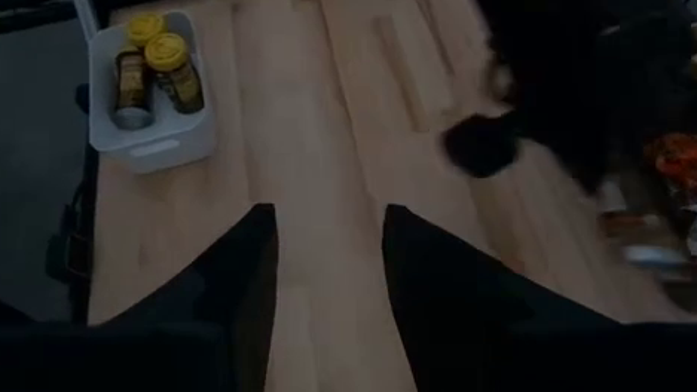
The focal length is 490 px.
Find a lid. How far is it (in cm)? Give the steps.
Position in the image: (165, 49)
Opposite edges: (146, 51), (186, 51)
Apparent span = 186 - 146 = 40 px
Real span ~ 4.8 cm
Depth = focal length * real span / apparent span = 490 * 4.8 / 40 = 58.8 cm
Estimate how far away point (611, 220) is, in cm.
51.0
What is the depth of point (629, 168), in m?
0.518
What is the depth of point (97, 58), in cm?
64.1
